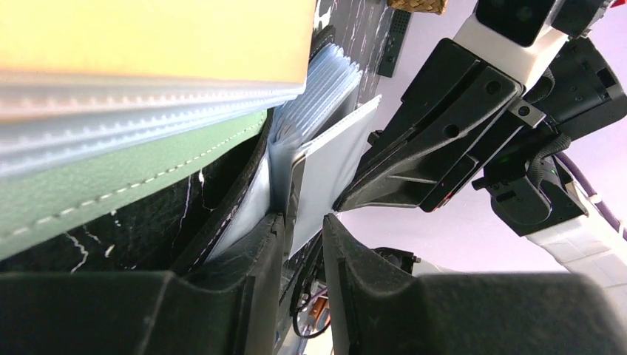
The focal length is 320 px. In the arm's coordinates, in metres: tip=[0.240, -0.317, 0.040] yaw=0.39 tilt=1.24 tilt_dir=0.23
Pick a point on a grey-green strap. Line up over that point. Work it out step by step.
Grey-green strap: at (55, 199)
Going straight down, the gripper lands at: (296, 216)
Error right in the picture: about -0.049 m
Error up in the picture: about 0.094 m
Picture right, in the arm's axes = (cos(yaw), sin(yaw)) = (cos(0.39), sin(0.39)) = (0.925, 0.380)
Picture up, in the arm's axes = (-sin(yaw), cos(yaw)) = (-0.380, 0.925)
Move = error right * picture right + error up * picture up = -0.049 * (0.925, 0.380) + 0.094 * (-0.380, 0.925) = (-0.081, 0.068) m
Target = tip + move = (0.240, -0.317) + (-0.081, 0.068) = (0.159, -0.249) m
Length of the move = sqrt((-0.081)^2 + 0.068^2) = 0.106 m
Already lined up (within 0.02 m)? 0.106 >= 0.02, so no
